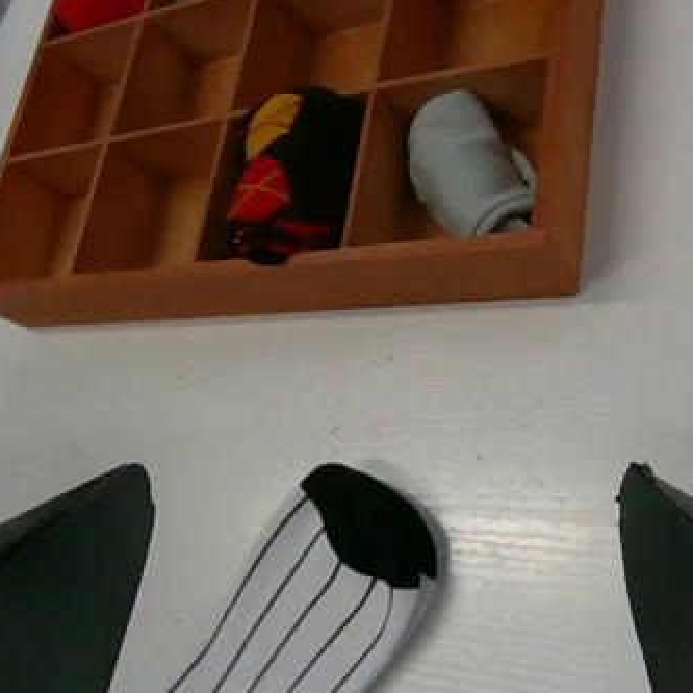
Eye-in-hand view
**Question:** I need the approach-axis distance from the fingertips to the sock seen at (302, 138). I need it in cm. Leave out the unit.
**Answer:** 23.8

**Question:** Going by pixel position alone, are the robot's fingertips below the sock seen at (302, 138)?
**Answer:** yes

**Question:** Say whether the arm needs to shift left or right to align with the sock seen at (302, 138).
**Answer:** left

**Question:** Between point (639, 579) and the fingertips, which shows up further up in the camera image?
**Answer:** the fingertips

